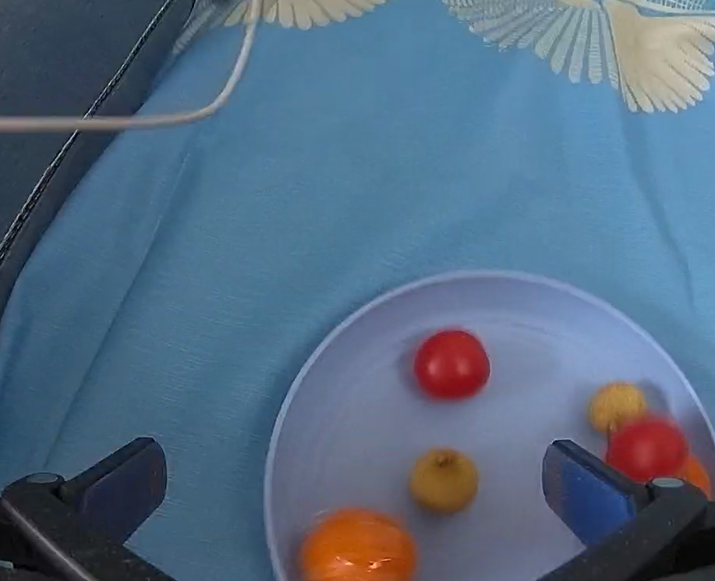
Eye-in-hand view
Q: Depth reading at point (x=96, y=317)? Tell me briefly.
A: The camera is 0.251 meters from point (x=96, y=317).
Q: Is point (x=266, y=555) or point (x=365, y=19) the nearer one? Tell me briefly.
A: Point (x=266, y=555) is closest.
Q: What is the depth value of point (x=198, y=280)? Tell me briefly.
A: 0.267 meters or so.
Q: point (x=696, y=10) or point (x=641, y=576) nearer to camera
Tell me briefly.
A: Pretty sure it's point (x=641, y=576).
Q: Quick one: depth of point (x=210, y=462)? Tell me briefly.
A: It's about 0.221 meters away.
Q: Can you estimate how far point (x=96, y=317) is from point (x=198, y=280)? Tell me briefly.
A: 0.052 meters
